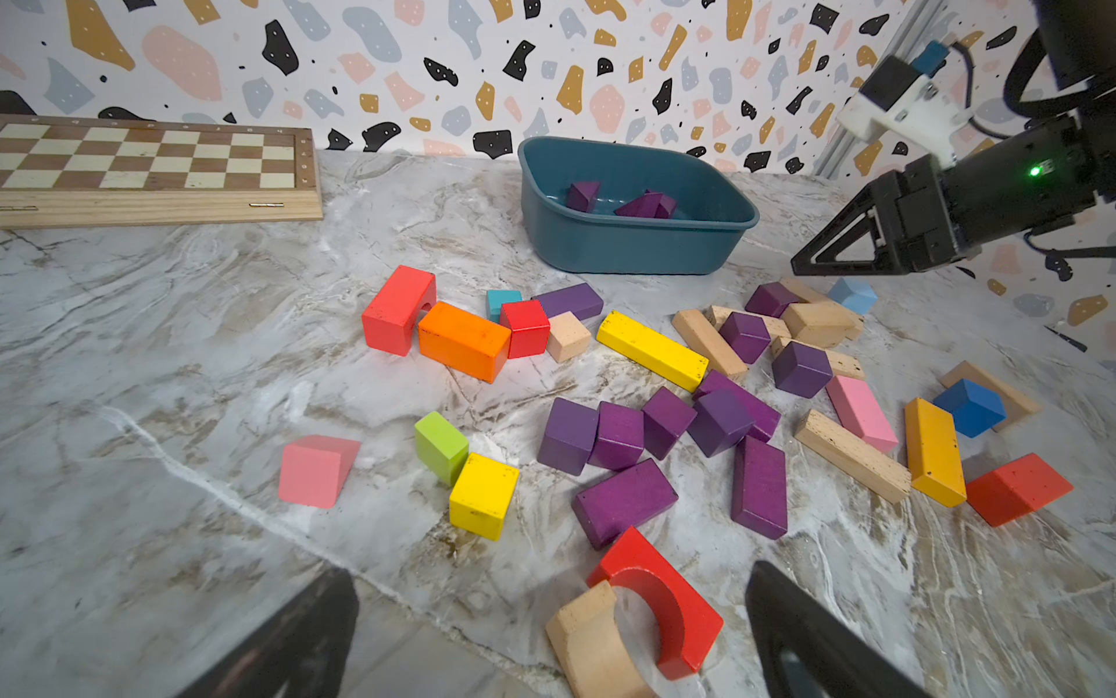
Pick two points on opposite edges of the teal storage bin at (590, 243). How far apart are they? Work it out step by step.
Real size ≈ 22.7 cm
Edges: (522, 200), (755, 224)
Size in the image = √((755 − 522)² + (224 − 200)²) = 234 px
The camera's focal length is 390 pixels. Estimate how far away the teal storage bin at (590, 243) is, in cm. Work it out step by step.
Distance = focal length × real size ÷ size in the image = 390 × 22.7 ÷ 234 = 37.8 cm
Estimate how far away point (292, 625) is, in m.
0.073
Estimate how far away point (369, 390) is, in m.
0.251
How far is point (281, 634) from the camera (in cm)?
7.1
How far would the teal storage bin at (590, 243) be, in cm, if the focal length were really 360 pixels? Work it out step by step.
Distance = focal length × real size ÷ size in the image = 360 × 22.7 ÷ 234 = 34.9 cm
